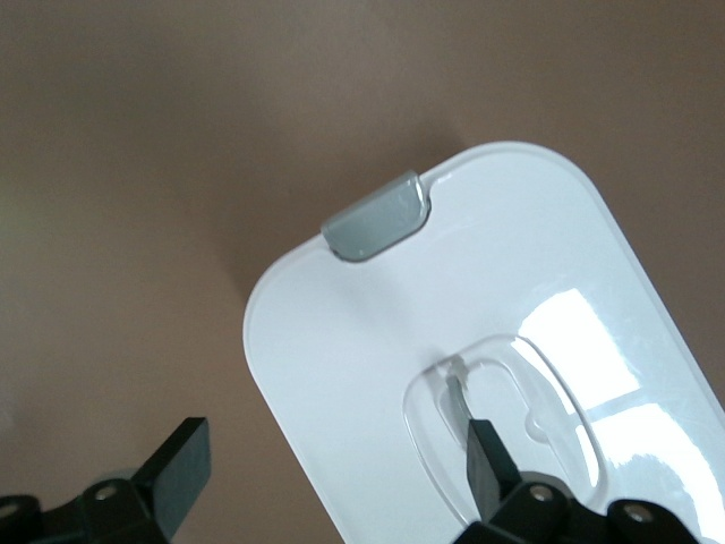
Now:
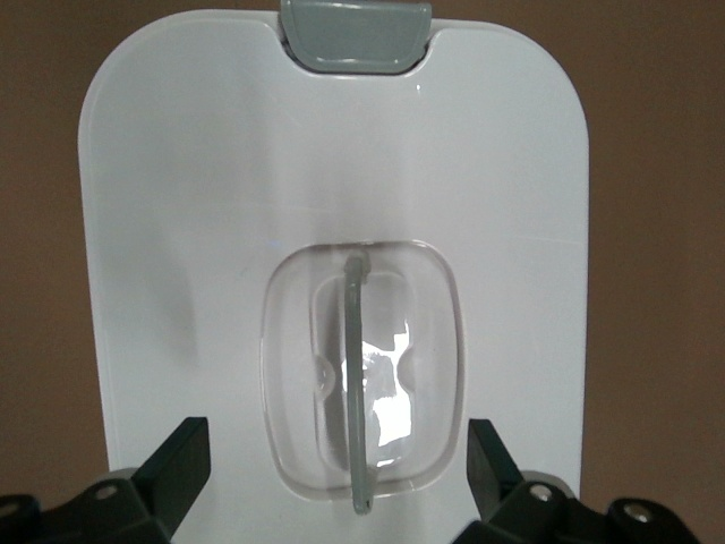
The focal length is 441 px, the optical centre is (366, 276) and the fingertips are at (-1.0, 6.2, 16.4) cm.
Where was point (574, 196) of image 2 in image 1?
[601, 240]
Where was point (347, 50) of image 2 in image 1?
[376, 236]
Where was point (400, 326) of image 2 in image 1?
[514, 397]
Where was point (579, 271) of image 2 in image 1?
[637, 292]
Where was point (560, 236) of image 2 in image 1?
[604, 277]
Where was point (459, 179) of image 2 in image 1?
[500, 275]
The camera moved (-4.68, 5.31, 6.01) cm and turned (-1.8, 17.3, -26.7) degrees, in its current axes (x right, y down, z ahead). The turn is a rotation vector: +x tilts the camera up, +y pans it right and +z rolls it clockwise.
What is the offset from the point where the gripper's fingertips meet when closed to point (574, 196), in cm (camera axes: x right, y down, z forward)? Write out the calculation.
Same point in image 1: (601, 240)
Lens distortion: small
Corrected for the turn = (601, 240) rotated by (1.8, -17.3, 26.7) degrees = (449, 300)
Disparity in x = 449 - 574 = -125 px
Pixels from centre = 449 - 366 = 83 px
Depth = (focal length × move right - pixels from centre × move ahead) / disparity = (441 × (-4.68) - 83 × 6.01) / (-125) = (-2063.88 - 498.83) / (-125) = -2562.71 / (-125) = 20.5 cm
Right of the camera ≈ 9.8 cm
Down from the camera ≈ -3.8 cm
From the fingertips = (right, down, depth) - fingertips = (9.8, -3.8, 20.5) - (-1.0, 6.2, 16.4) = (10.8, -10.0, 4.1) cm
Between the fingers? no
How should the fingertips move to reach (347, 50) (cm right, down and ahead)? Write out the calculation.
Same point in image 1: (376, 236)
Lens distortion: small
Corrected for the turn = (376, 236) rotated by (1.8, -17.3, 26.7) degrees = (266, 199)
Disparity in y = 199 - 50 = 149 px
Pixels from centre = 199 - 276 = -77 px
Depth = (focal length × move down - pixels from centre × move ahead) / disparity = (441 × 5.31 - (-77) × 6.01) / 149 = (2341.71 - (-462.77)) / 149 = 2804.48 / 149 = 18.8 cm
Right of the camera = (x - centre x) × depth / focal length = (347 - 366) × 18.8 / 441 = -0.8 cm
Down from the camera = (y - centre y) × depth / focal length = (50 - 276) × 18.8 / 441 = -9.6 cm
From the fingertips = (right, down, depth) - fingertips = (-0.8, -9.6, 18.8) - (-1.0, 6.2, 16.4) = (0.2, -15.8, 2.4) cm
Between the fingers? no
